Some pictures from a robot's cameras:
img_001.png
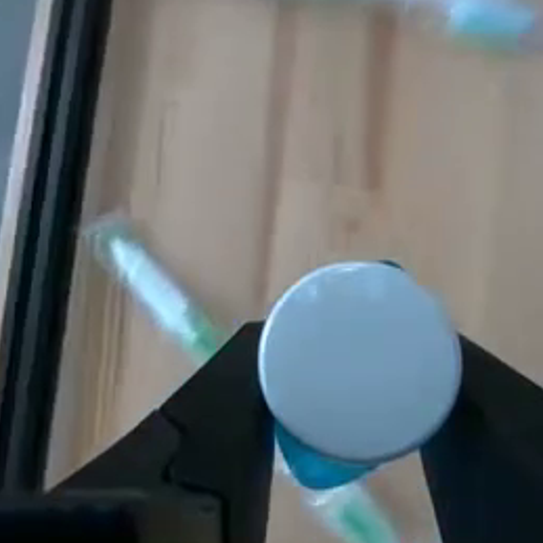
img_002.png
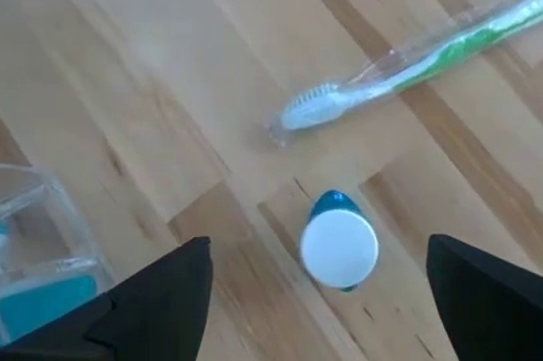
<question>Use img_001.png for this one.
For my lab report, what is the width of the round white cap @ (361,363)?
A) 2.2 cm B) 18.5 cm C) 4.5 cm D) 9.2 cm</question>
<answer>A) 2.2 cm</answer>
